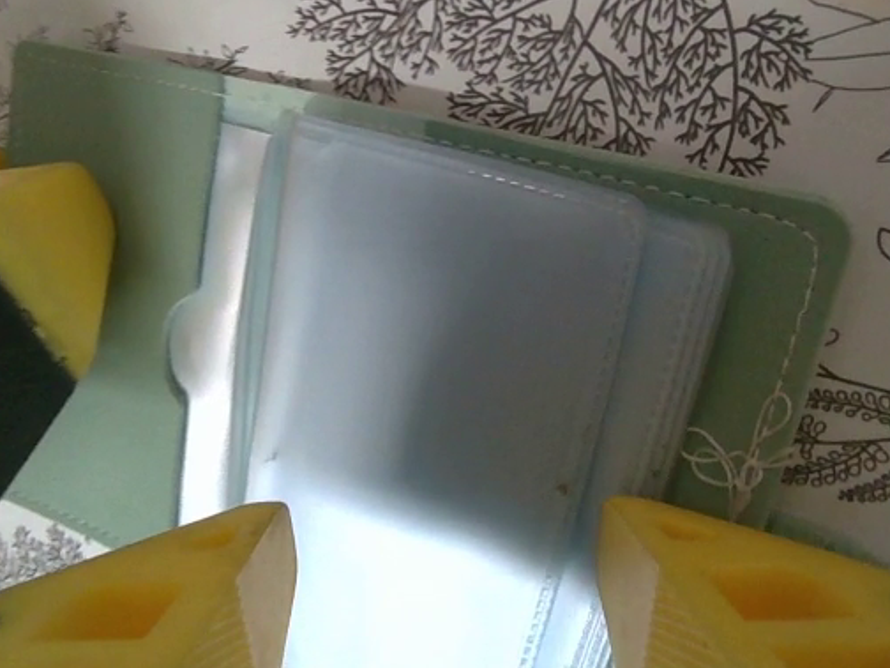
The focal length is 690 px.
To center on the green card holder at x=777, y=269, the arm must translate right.
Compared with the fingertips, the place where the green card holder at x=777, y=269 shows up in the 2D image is higher.
